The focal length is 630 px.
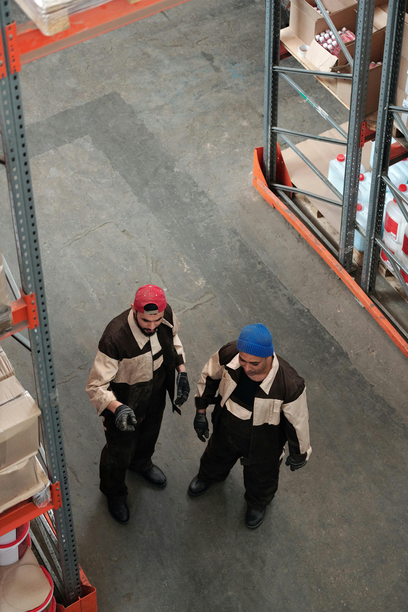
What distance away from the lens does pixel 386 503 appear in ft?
17.1

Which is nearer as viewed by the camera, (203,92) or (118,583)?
(118,583)

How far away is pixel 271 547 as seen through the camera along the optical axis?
4.98m

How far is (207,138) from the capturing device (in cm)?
816

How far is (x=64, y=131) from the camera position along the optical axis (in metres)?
8.28

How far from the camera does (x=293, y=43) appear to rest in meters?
6.34

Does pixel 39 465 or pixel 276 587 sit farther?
pixel 276 587

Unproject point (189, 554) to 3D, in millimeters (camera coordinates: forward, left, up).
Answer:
(4934, 111, -1946)

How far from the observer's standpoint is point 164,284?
265 inches

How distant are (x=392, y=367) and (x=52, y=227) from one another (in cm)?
405

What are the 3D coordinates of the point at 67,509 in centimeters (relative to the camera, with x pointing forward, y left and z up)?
(379, 82, -123)

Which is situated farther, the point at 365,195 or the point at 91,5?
the point at 365,195

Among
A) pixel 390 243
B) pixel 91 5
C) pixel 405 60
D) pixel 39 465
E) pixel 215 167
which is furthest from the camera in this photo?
pixel 215 167

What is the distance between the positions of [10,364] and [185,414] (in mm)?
2703

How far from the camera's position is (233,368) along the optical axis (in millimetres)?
4246

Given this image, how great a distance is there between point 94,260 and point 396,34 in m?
3.75

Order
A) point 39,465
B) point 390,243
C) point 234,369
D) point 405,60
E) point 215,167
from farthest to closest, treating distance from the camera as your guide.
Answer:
1. point 215,167
2. point 390,243
3. point 405,60
4. point 234,369
5. point 39,465

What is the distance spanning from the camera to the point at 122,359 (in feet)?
14.0

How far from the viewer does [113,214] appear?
7375mm

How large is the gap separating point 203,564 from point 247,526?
461 mm

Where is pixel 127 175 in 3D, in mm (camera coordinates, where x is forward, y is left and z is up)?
(7766, 951, 1609)

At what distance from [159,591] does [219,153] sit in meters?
5.26

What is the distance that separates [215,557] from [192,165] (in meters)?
4.78
